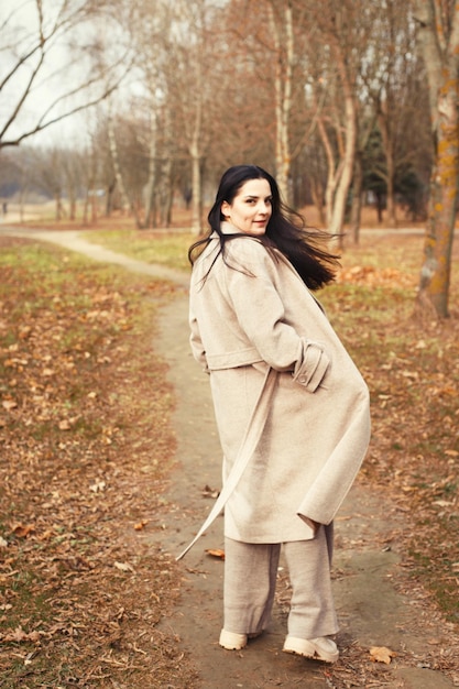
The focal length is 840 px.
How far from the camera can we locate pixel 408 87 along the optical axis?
34562 mm

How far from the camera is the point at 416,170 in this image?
43.8m

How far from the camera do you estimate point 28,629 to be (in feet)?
13.6

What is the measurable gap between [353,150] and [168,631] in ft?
66.8

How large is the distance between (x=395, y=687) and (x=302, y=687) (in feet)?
1.36

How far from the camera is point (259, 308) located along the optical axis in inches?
137

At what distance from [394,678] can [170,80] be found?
31.2 metres

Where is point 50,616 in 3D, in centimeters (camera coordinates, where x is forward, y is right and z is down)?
(432, -92, 140)

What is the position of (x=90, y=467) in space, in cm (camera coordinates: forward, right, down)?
(707, -116, 103)

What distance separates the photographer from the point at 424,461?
7.11 m

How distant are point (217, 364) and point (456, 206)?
27.9ft

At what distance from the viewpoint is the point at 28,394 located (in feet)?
29.0

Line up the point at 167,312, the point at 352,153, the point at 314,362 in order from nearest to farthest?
the point at 314,362 → the point at 167,312 → the point at 352,153

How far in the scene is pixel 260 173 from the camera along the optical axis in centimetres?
367

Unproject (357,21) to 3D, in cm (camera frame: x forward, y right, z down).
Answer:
(2247, 341, -862)

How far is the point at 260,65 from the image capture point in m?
22.9

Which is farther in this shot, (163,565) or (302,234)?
(163,565)

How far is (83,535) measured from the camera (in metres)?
5.63

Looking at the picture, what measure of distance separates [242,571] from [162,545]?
1.81 metres

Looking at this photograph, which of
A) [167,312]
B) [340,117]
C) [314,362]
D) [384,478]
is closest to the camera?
[314,362]

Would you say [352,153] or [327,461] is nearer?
[327,461]

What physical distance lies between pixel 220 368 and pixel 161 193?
46.0m

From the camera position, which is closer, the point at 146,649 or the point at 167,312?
the point at 146,649
